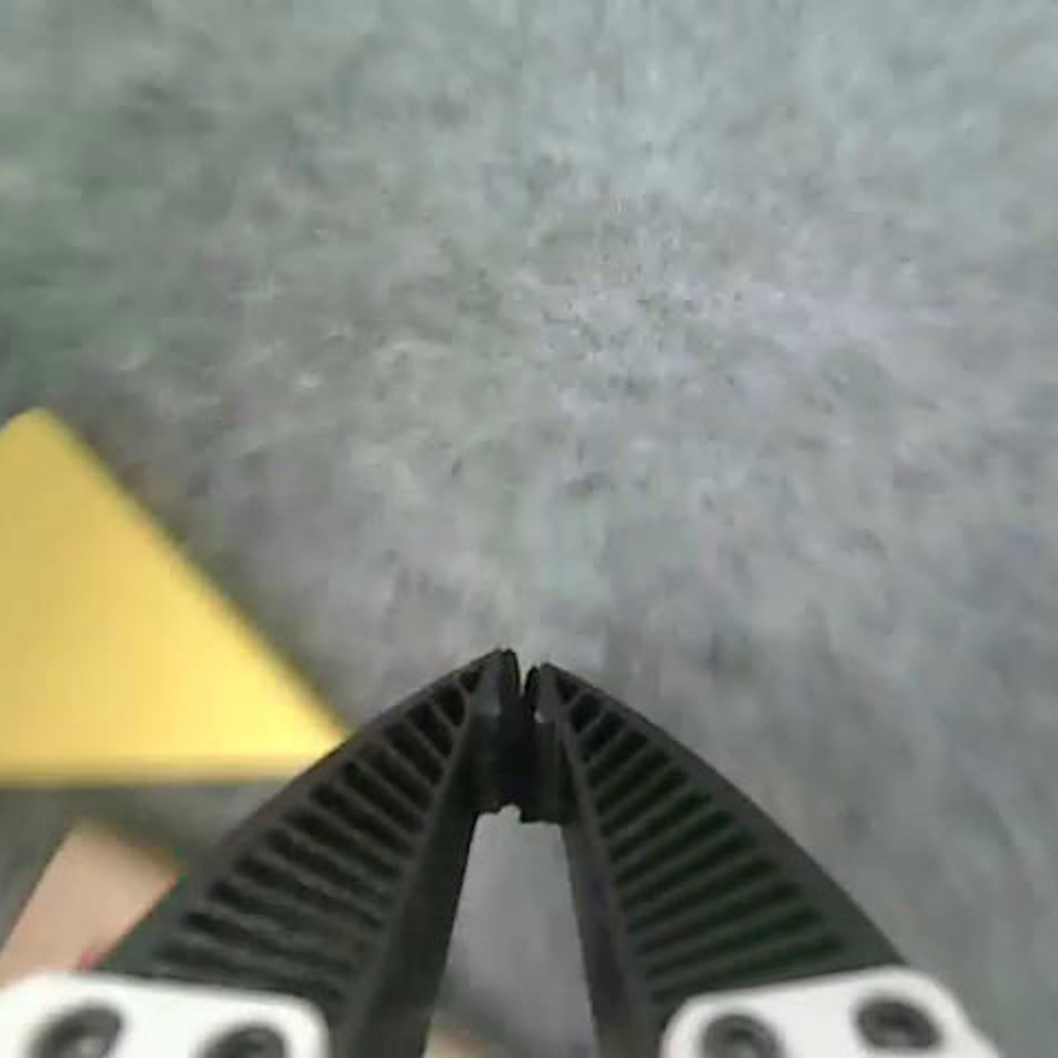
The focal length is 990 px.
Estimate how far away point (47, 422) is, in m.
0.158
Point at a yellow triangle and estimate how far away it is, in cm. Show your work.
Position in the image: (54, 649)
Endpoints: (103, 467), (106, 780)
Size in the image = √((106 − 103)² + (780 − 467)²) = 313 px
Physical size ≈ 4.7 cm
Distance = focal length × physical size ÷ size in the image = 990 × 4.7 ÷ 313 = 14.9 cm
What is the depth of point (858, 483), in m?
0.146
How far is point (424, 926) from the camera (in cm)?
9.2
